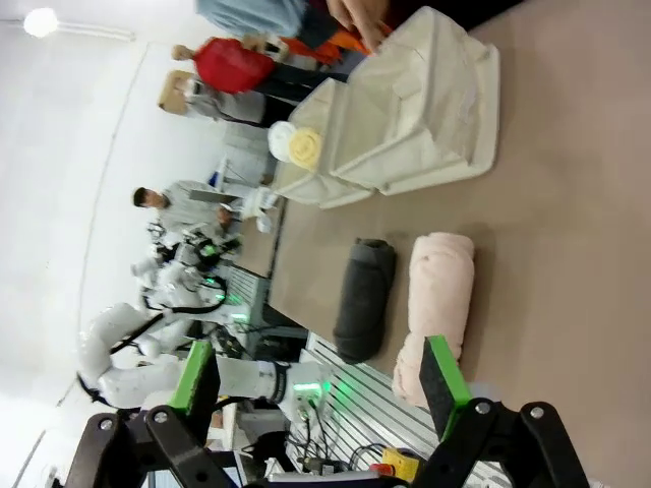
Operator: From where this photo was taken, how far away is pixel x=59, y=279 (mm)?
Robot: The camera is 3661 millimeters from pixel x=59, y=279.
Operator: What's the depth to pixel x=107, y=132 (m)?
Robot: Approximately 3.839 meters.
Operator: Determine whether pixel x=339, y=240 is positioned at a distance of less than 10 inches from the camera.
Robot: No.
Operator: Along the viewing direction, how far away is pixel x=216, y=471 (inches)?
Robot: Approximately 2.8 inches.
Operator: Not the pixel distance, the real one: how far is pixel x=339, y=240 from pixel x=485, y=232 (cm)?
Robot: Straight line: 42.3 centimeters.
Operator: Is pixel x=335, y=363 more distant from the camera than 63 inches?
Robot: No.
